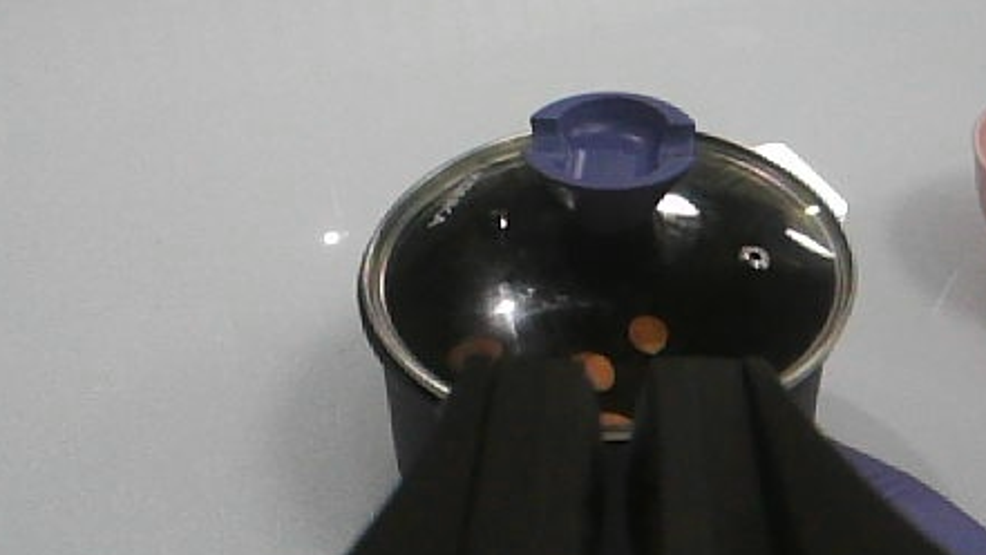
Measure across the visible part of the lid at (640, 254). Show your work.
Real size ≈ 17.3 cm
Edges: (367, 254), (848, 254)
Apparent size = 848 − 367 = 481 px
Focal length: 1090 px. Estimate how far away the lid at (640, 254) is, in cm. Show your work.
Depth = focal length × real size / apparent size = 1090 × 17.3 / 481 = 39.2 cm
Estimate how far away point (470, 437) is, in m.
0.094
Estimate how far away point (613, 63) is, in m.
0.706
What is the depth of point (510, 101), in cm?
66.4
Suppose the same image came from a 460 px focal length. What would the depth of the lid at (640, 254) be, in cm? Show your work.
Depth = focal length × real size / apparent size = 460 × 17.3 / 481 = 16.5 cm
